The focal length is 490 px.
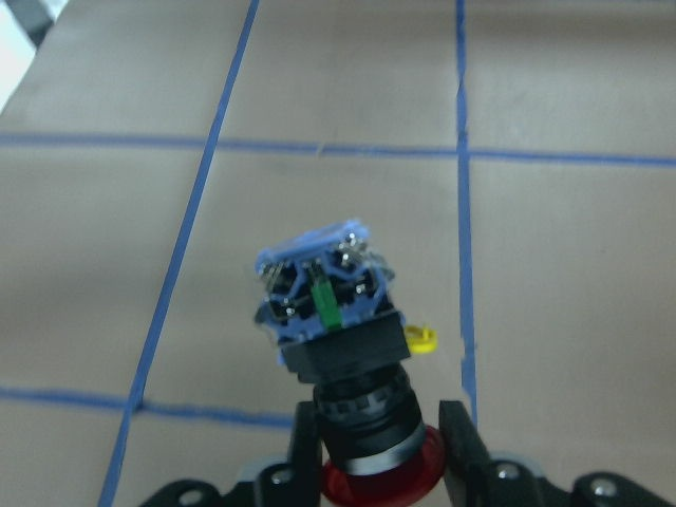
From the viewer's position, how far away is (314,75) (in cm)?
51.5

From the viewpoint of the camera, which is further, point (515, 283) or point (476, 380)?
point (515, 283)

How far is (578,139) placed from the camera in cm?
45.1

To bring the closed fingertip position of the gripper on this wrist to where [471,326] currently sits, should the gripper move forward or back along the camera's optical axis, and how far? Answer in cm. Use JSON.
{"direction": "forward", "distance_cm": 20.9}

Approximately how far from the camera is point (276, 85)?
512mm

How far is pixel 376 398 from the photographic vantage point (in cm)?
12.7

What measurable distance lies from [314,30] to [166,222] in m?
0.28

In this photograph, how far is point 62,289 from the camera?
1.337ft

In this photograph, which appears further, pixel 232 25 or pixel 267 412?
pixel 232 25

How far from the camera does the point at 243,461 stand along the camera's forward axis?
1.091ft

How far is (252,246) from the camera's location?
0.42 m

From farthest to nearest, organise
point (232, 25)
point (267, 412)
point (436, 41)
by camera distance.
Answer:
point (232, 25) > point (436, 41) > point (267, 412)

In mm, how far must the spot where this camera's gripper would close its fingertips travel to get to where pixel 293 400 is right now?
201

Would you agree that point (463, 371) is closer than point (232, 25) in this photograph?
Yes

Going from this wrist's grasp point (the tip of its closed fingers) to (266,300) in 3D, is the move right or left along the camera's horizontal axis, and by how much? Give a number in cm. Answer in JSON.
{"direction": "left", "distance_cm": 3.1}

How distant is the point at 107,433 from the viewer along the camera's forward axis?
0.35 m

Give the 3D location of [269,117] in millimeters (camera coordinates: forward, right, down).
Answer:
(489, -71, -137)

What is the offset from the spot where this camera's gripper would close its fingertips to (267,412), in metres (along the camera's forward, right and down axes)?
(0.187, -0.064, 0.054)

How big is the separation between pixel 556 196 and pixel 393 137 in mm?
155

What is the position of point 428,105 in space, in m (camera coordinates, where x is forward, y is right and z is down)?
(0.484, 0.086, -0.149)

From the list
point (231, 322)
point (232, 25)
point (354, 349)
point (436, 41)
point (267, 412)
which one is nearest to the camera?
point (354, 349)

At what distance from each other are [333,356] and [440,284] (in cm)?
27.5

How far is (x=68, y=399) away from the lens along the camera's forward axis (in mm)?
361

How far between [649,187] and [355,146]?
0.26 m

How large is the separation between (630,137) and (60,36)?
0.63 m

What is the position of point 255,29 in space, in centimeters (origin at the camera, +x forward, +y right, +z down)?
(55.9, -9.8, -25.8)

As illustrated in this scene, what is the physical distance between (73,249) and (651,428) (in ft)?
1.53
